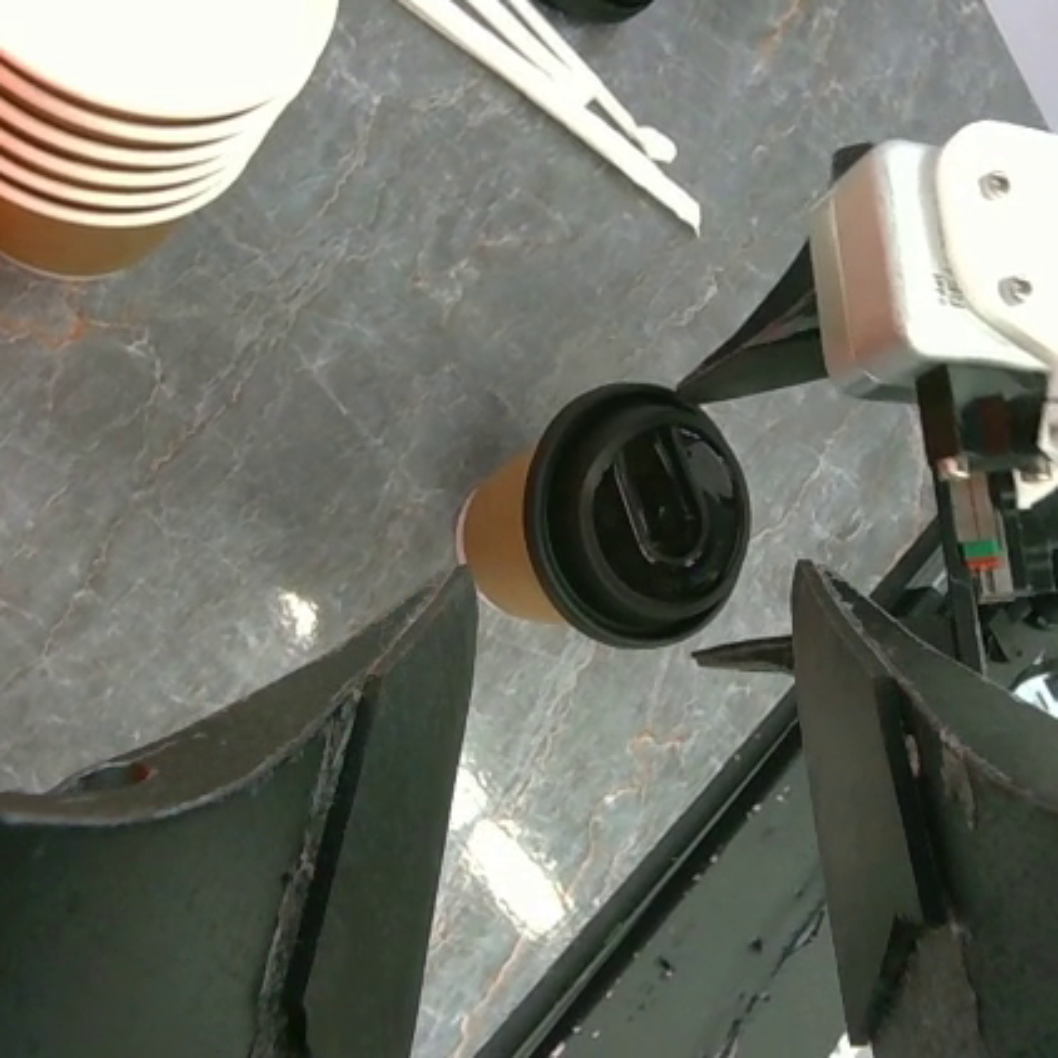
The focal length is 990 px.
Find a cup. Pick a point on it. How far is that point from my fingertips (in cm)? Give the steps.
Where the fingertips would meet: at (630, 587), depth: about 14.9 cm
Cup: at (607, 535), depth: about 31.3 cm
Forward = object depth - fingertip depth = 31.3 - 14.9 = 16.4 cm
Right of the fingertips: about -0.9 cm
Down from the fingertips: about 0.4 cm
Distance = sqrt(forward^2 + right^2 + down^2) = sqrt(16.4^2 + (-0.9)^2 + 0.4^2) = 16.4 cm
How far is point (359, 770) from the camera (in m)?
0.091
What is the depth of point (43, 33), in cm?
19.3
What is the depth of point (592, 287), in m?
0.454
